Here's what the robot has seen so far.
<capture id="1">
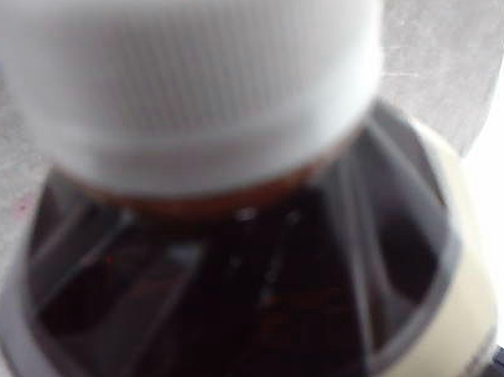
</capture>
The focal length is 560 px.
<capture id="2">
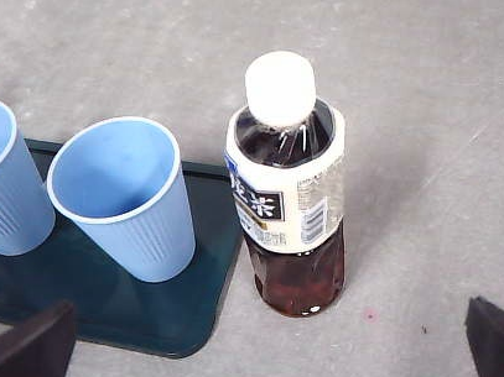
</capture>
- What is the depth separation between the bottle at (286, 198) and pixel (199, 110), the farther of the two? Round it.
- My estimate is 0.25m.
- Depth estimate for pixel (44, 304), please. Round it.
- The camera is 0.42m from pixel (44, 304).
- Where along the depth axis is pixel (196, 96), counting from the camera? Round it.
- Around 0.53m.
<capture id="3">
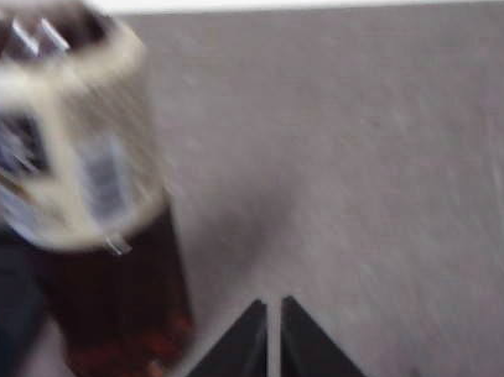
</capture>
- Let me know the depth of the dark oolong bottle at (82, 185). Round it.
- About 0.20m from the camera.
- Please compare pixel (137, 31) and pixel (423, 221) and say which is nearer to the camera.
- The closer one is pixel (423, 221).
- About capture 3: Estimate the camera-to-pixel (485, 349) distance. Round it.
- Approximately 0.28m.
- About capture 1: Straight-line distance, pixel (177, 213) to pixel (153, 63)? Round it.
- ~0.02m
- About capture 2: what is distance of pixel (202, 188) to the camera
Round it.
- I'd estimate 0.46m.
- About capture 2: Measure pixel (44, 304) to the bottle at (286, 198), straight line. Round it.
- Best guess: 0.24m.
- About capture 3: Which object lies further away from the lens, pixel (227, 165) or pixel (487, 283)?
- My answer is pixel (227, 165).
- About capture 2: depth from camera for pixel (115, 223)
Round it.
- That's 0.33m.
